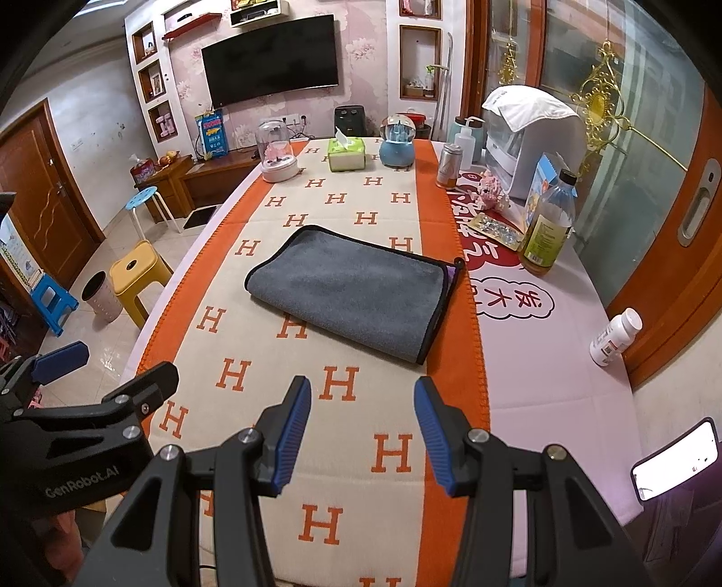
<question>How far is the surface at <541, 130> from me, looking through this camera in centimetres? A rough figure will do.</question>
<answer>42cm</answer>
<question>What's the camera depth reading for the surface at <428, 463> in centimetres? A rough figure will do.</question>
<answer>27cm</answer>
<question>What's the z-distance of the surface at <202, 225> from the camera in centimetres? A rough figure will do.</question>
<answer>193cm</answer>
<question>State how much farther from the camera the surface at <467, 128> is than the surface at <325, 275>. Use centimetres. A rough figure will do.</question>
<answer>19cm</answer>
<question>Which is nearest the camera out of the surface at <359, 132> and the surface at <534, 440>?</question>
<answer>The surface at <534, 440></answer>
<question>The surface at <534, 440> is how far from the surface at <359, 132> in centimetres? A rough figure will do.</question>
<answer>205cm</answer>
